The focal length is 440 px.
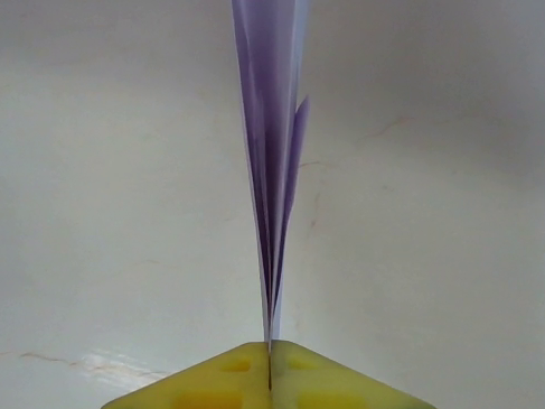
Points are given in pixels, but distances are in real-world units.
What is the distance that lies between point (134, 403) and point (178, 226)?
0.664ft

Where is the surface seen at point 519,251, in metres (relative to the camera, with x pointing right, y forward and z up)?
(0.130, 0.231, -0.025)

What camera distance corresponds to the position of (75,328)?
0.878 feet

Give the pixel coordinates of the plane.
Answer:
(269,108)

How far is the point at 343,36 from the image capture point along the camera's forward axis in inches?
10.38

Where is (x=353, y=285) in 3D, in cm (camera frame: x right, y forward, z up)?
(4.4, 24.3, -4.4)

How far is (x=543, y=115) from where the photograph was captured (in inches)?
9.38

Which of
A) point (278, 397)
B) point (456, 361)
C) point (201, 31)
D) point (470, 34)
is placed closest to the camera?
point (278, 397)

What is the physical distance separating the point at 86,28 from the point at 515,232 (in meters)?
0.294

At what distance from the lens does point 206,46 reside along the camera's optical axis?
27.8cm

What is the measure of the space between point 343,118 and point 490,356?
15.0 centimetres

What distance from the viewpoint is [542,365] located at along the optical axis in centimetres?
22.2

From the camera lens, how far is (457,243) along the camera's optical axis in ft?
0.776

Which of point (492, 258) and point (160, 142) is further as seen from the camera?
point (160, 142)

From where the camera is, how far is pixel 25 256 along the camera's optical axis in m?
0.280

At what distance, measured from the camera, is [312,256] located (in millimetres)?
249

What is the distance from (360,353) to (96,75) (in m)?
0.239
